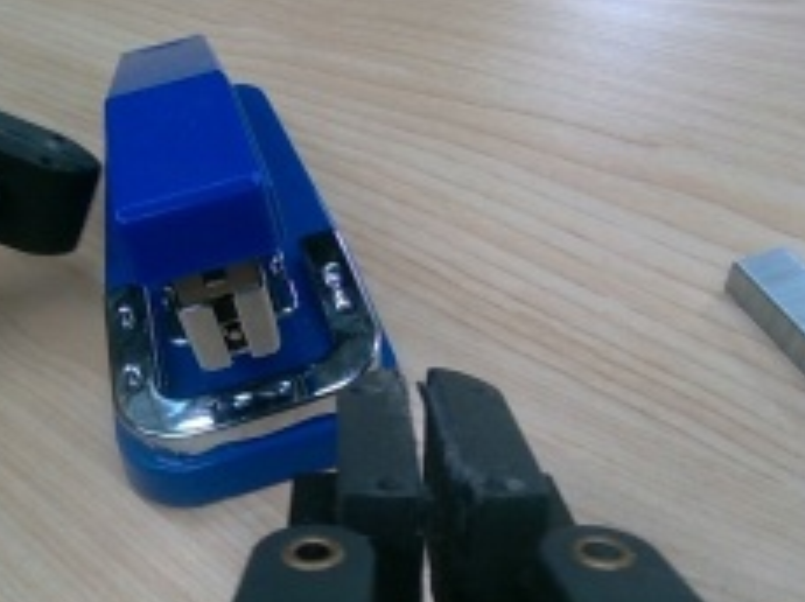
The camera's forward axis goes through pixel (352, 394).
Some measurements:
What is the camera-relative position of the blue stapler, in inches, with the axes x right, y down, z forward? -0.7, -0.5, 5.0
